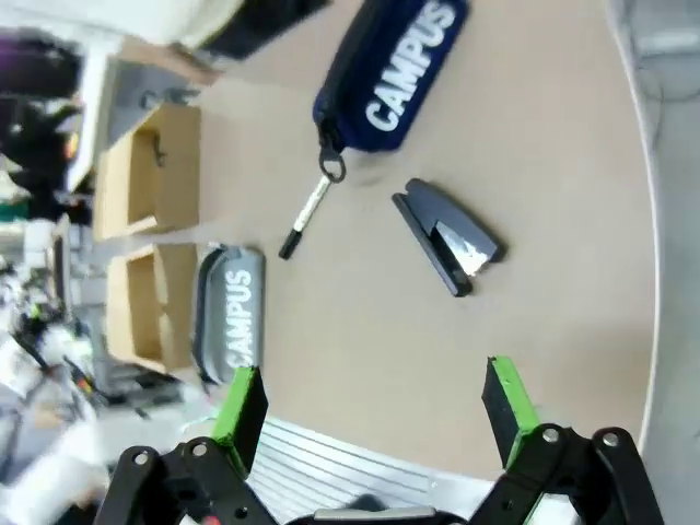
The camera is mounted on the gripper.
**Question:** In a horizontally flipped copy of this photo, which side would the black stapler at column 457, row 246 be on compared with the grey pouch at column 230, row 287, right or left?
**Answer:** Left

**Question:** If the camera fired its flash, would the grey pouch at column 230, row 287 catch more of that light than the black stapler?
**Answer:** No

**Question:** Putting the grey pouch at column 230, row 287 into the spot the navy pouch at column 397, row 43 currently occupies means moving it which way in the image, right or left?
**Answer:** Right

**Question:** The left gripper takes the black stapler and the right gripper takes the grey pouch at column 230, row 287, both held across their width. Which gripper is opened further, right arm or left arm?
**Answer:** Right arm

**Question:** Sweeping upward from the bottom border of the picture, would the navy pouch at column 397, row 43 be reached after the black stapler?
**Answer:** Yes

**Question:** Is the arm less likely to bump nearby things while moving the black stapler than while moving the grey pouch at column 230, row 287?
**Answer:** Yes

